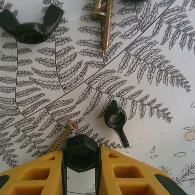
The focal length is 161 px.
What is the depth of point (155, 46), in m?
0.079
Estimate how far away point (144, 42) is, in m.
0.077
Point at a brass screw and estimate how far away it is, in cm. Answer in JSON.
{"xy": [62, 136], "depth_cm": 8.9}
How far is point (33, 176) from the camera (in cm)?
7.2
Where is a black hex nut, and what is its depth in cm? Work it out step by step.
Position in the image: (81, 151)
Endpoints: (81, 134), (81, 172)
Size in pixels = 172 - 134 = 38 px
Physical size ~ 2.0 cm
Distance = focal length * physical size / size in pixels = 161 * 2.0 / 38 = 8.5 cm
